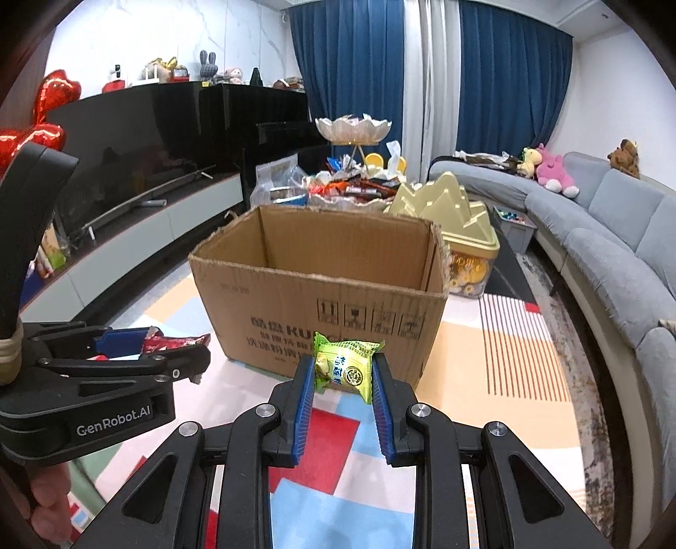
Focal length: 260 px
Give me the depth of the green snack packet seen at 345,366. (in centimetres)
11.4 cm
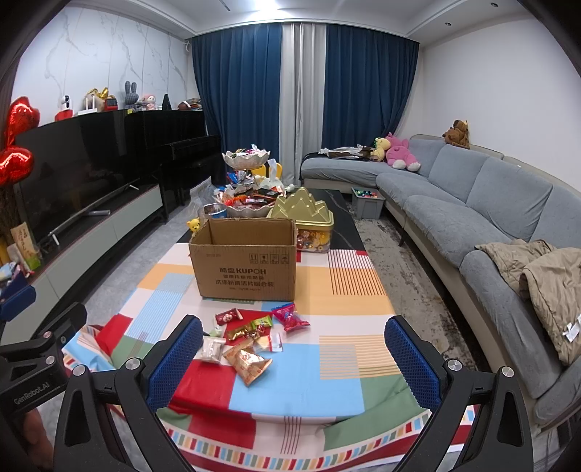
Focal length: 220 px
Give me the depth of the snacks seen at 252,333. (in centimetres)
40.9 cm
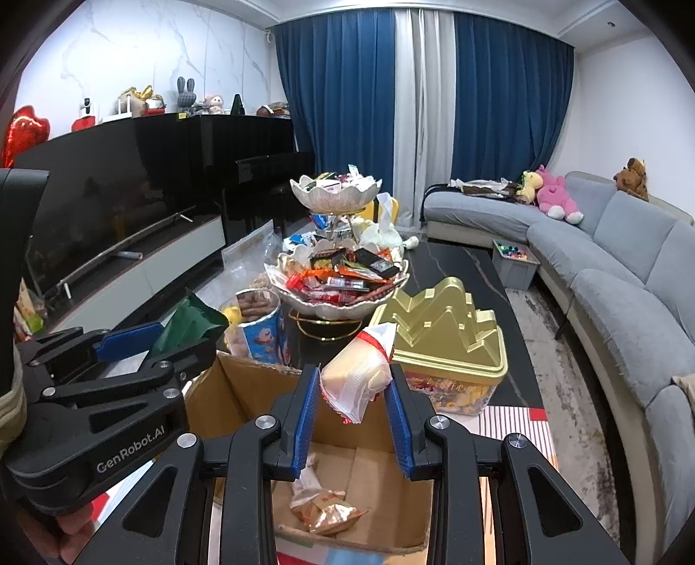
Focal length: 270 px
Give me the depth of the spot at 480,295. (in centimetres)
65.7 cm
